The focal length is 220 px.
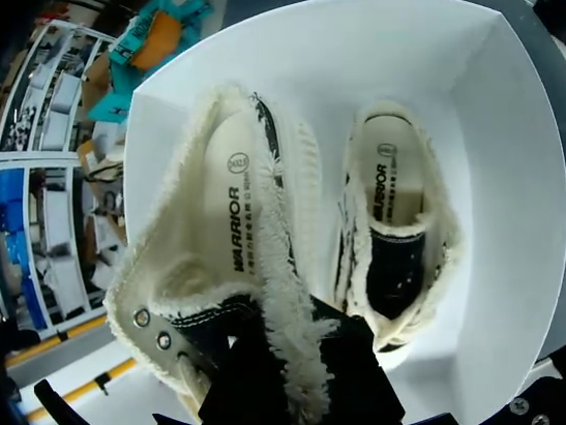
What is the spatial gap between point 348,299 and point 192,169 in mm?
131

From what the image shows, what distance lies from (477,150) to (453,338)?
0.725 ft

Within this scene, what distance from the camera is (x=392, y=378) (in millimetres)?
194

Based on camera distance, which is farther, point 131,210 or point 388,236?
point 131,210

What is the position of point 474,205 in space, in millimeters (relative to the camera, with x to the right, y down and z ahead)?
(197, -10, 162)

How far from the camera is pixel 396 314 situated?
135 mm

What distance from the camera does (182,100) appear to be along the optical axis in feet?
0.59

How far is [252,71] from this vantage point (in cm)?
15.5

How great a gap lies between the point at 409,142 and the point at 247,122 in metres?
0.14

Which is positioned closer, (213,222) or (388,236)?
(213,222)

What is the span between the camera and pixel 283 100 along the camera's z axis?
0.699 feet

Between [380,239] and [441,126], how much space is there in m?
0.15

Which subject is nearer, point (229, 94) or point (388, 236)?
point (229, 94)

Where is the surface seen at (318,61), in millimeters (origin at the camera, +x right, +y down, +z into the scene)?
(26, -123, 146)

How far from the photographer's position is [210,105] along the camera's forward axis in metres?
0.10

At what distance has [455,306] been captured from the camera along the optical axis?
0.560 feet

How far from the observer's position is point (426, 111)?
0.17 m
